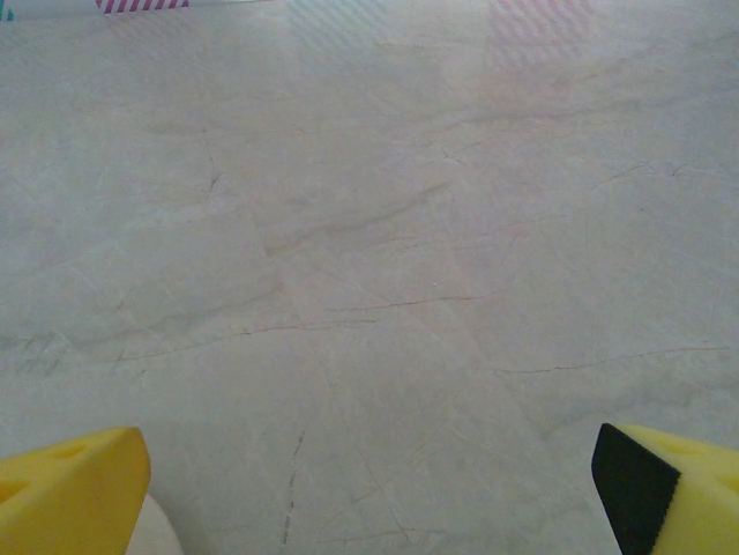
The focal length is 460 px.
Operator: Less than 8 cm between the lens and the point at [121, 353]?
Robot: no
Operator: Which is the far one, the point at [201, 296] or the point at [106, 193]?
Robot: the point at [106, 193]
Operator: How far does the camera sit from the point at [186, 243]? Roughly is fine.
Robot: 22 cm
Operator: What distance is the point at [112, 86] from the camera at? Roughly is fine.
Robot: 33 cm
